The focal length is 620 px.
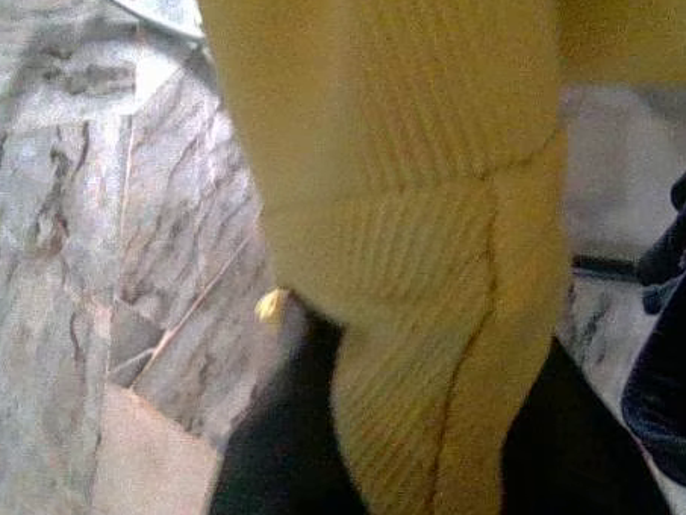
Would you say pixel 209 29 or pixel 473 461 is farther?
pixel 209 29

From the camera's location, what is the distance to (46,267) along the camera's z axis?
886 millimetres

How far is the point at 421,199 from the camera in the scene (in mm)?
55

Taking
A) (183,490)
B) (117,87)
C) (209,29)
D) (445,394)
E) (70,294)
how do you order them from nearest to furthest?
(445,394) → (209,29) → (183,490) → (70,294) → (117,87)

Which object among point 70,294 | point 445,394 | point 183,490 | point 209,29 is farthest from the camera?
point 70,294

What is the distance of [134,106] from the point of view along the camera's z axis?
0.99 metres

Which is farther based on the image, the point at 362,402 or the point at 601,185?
the point at 601,185

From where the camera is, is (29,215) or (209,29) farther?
(29,215)

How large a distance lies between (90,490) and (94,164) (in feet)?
1.57

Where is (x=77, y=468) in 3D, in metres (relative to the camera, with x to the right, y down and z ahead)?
(-0.333, 0.266, 0.761)

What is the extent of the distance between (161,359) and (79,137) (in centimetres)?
40.1

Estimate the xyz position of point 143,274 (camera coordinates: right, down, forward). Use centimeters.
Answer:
(-27.9, 2.6, 86.4)

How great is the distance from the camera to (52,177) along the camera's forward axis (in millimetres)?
948

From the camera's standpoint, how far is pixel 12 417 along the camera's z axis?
0.80 metres

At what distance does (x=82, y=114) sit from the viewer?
992mm

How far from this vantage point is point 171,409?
78.0 centimetres

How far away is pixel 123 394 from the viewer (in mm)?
795

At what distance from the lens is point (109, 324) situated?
838mm

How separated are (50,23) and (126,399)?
2.255ft

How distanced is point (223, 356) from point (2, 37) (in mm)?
716

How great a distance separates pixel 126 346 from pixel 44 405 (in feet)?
0.42

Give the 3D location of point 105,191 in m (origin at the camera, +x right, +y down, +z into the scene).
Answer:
(-0.354, -0.097, 0.928)

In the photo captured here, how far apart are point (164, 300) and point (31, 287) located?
0.20 metres
